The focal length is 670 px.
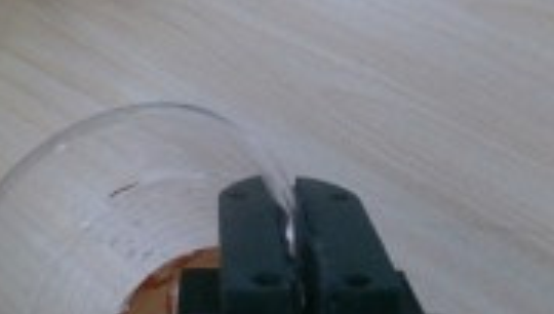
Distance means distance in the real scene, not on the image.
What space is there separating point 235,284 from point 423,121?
16.3 cm

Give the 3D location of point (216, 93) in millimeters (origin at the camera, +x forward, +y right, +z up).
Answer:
(243, -22, 23)

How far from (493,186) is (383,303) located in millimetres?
147

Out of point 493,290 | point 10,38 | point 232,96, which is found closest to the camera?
point 493,290

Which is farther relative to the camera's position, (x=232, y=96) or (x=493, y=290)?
(x=232, y=96)

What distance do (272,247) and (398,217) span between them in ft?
0.419

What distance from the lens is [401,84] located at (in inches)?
9.50

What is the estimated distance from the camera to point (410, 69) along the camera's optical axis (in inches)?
9.64

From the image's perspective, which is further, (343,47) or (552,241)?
(343,47)

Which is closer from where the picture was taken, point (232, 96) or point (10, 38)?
point (232, 96)

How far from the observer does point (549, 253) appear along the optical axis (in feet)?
0.662

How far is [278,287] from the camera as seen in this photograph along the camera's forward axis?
80 mm

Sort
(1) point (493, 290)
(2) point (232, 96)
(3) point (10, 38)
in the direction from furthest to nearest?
(3) point (10, 38), (2) point (232, 96), (1) point (493, 290)

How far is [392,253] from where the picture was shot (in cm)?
20.3

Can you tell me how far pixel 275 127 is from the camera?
9.14 inches

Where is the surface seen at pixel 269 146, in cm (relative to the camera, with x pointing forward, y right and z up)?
(22.8, -0.3, 0.3)

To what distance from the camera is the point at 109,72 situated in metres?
0.252

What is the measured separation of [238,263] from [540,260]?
142 mm

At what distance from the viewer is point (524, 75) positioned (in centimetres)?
24.1

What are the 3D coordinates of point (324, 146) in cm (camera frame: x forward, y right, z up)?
(22.8, 1.6, 0.3)

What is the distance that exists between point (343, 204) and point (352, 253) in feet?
0.066

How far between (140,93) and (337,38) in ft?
0.250

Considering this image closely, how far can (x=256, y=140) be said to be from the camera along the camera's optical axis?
229 mm
